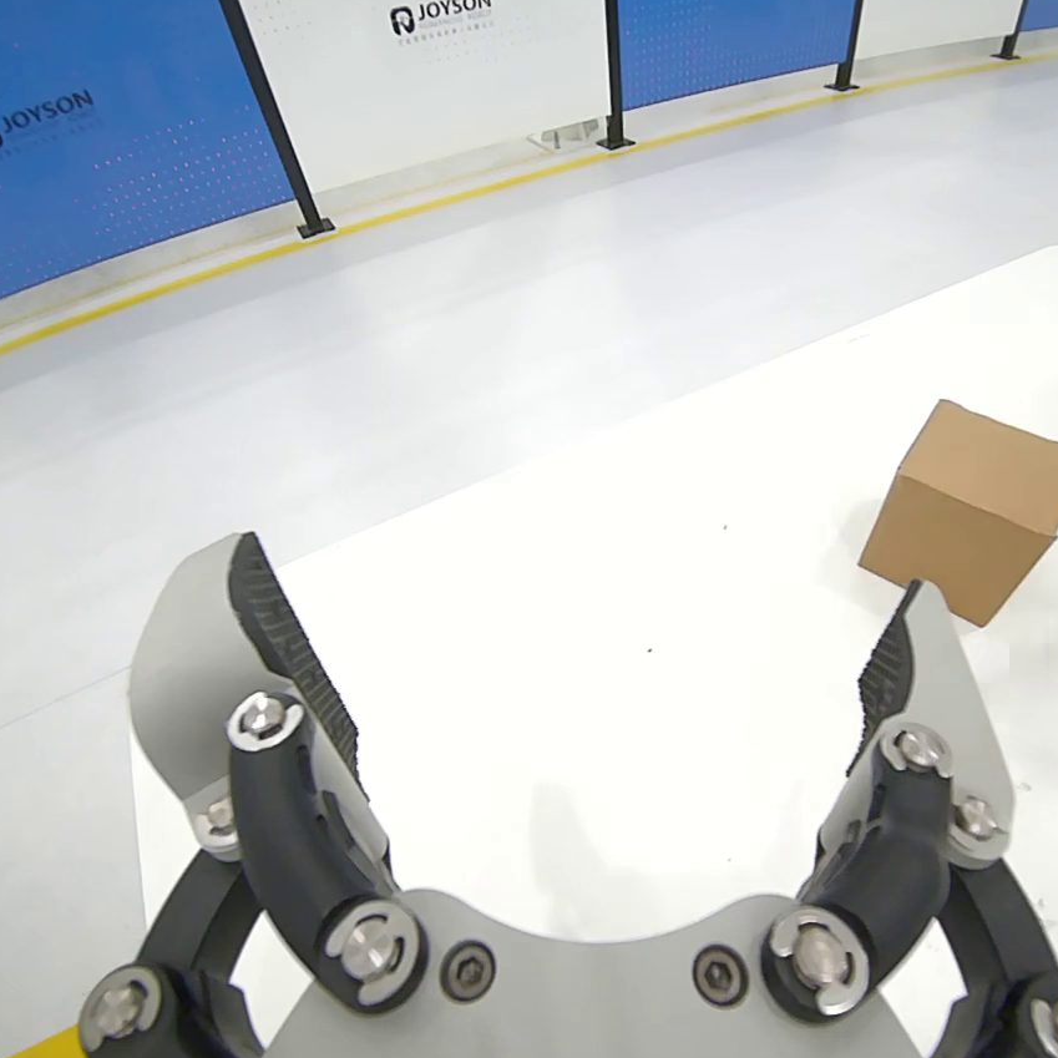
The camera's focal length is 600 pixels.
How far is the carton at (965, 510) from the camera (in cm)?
29.0
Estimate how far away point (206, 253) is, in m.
2.29
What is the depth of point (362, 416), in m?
1.56
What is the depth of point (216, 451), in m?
1.51
